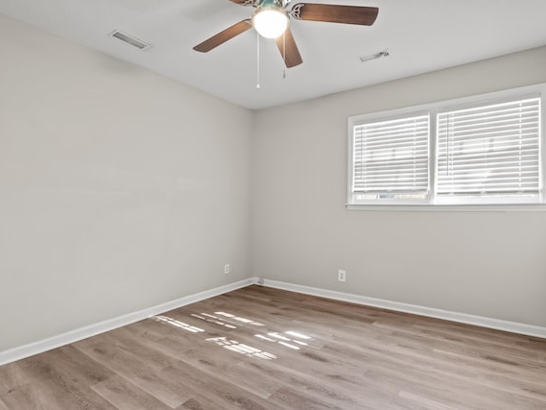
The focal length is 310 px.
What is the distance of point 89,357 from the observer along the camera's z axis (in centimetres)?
240

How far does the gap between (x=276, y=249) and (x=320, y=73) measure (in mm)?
2394

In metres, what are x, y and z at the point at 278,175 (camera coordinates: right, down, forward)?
(0.08, -0.43, 4.46)

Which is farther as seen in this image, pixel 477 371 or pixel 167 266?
pixel 167 266

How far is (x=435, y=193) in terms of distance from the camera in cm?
329

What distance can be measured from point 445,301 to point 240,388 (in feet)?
7.70

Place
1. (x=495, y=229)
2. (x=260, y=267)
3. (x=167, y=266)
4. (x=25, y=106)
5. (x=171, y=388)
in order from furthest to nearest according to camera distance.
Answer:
(x=260, y=267) > (x=167, y=266) > (x=495, y=229) > (x=25, y=106) > (x=171, y=388)

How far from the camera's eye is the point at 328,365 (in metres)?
2.30

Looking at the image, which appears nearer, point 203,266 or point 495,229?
point 495,229

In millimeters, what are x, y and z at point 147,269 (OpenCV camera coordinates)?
(-1339, 685, 3309)

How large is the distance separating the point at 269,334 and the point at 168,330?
95cm

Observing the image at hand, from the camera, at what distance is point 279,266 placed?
4.45 metres

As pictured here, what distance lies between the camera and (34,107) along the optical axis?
2503 mm

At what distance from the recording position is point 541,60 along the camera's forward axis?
2.78 m

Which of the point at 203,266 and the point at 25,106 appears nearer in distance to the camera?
the point at 25,106

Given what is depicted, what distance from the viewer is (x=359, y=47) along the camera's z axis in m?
2.81

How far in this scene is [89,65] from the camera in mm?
2839

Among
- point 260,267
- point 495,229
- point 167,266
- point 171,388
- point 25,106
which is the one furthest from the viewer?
point 260,267

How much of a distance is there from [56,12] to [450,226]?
12.9 ft

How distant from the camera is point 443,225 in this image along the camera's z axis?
323cm

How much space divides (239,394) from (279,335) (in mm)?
923

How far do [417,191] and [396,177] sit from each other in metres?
0.29

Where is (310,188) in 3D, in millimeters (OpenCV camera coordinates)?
(504, -220, 4171)
